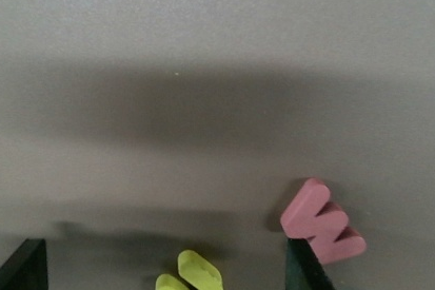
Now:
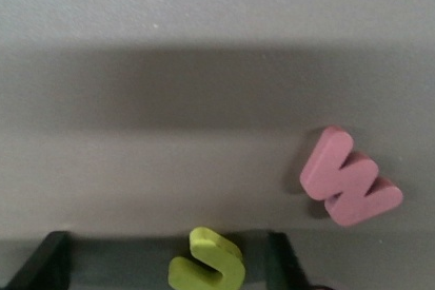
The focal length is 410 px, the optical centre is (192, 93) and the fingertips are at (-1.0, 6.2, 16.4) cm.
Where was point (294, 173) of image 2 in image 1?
[276, 215]
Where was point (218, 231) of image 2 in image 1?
[204, 255]
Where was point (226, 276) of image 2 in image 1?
out of view
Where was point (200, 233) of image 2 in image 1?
[188, 255]
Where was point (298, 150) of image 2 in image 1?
[282, 195]
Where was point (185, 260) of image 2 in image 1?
[172, 277]
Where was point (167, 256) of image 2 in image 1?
[156, 272]
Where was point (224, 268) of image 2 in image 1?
[206, 289]
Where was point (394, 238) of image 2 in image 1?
[354, 281]
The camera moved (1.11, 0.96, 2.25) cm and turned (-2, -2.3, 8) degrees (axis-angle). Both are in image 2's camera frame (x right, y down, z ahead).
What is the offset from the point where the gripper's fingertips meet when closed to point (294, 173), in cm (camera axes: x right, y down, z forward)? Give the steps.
Same point in image 1: (276, 215)
Lens distortion: small
Without the rotation = (276, 215) rotated by (2, 2.3, -8) degrees = (308, 187)
Parallax in x = 308 - 294 = 14 px
Pixels from centre = 308 - 192 = 116 px
Depth = (focal length · move right - pixels from centre · move ahead) / parallax = (410 · 1.11 - 116 · 2.25) / 14 = (455.1 - 261) / 14 = 194.1 / 14 = 13.9 cm
Right of the camera = (x - centre x) · depth / focal length = (294 - 192) · 13.9 / 410 = 3.5 cm
Down from the camera = (y - centre y) · depth / focal length = (173 - 93) · 13.9 / 410 = 2.7 cm
Offset = (right, down, depth) - fingertips = (3.5, 2.7, 13.9) - (-1.0, 6.2, 16.4) = (4.5, -3.5, -2.5) cm
Would closing now pinch that exact spot? no
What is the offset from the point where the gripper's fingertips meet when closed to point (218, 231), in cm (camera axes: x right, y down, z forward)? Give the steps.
Same point in image 1: (204, 255)
Lens distortion: small
Without the rotation = (204, 255) rotated by (2, 2.3, -8) degrees = (241, 235)
Parallax in x = 241 - 218 = 23 px
Pixels from centre = 241 - 192 = 49 px
Depth = (focal length · move right - pixels from centre · move ahead) / parallax = (410 · 1.11 - 49 · 2.25) / 23 = (455.1 - 110.25) / 23 = 344.85 / 23 = 15.0 cm
Right of the camera = (x - centre x) · depth / focal length = (218 - 192) · 15.0 / 410 = 1.0 cm
Down from the camera = (y - centre y) · depth / focal length = (231 - 93) · 15.0 / 410 = 5.0 cm
Offset = (right, down, depth) - fingertips = (1.0, 5.0, 15.0) - (-1.0, 6.2, 16.4) = (2.0, -1.2, -1.4) cm
Would closing now pinch that exact spot? maybe
